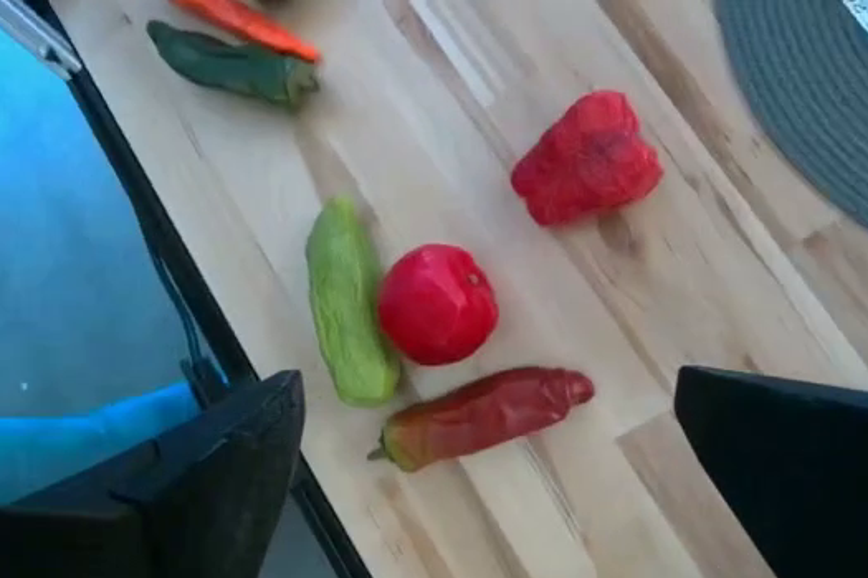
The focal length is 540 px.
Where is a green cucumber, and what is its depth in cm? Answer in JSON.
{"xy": [343, 301], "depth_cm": 31.4}
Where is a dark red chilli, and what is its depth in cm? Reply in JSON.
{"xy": [483, 415], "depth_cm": 29.9}
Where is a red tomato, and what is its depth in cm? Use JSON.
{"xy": [437, 306], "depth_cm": 27.6}
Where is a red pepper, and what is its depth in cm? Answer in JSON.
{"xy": [586, 157], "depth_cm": 26.2}
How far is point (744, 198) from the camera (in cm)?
29.3
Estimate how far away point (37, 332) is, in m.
1.517
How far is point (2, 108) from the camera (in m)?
1.546
